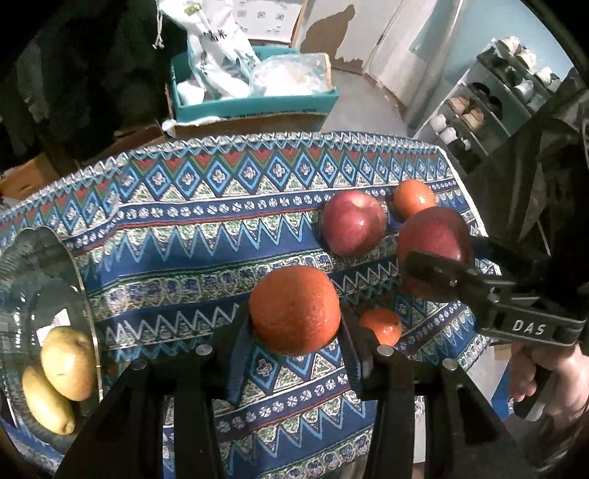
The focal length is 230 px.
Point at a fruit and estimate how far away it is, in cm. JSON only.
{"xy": [295, 301], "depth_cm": 9.3}
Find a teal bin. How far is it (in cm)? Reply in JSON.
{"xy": [309, 104], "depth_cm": 41.0}
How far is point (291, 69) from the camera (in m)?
0.373
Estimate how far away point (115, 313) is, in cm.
15.3
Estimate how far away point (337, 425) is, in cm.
16.9
